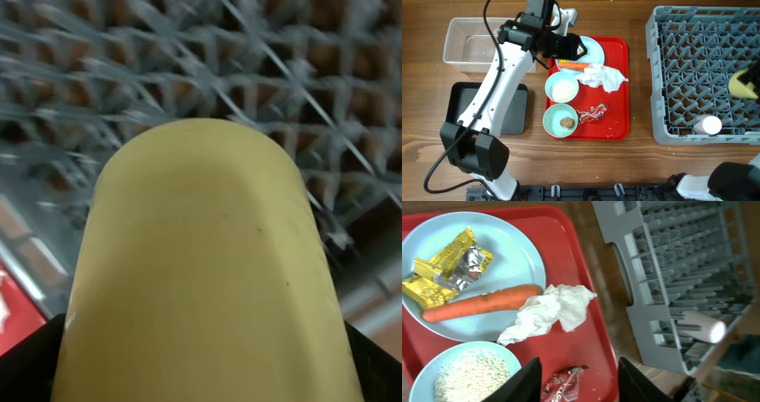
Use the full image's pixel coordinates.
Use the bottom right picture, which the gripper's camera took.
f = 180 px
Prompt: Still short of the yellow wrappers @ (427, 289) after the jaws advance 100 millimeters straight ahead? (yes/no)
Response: yes

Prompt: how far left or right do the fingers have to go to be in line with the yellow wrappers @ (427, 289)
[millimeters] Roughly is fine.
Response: 193 millimeters left

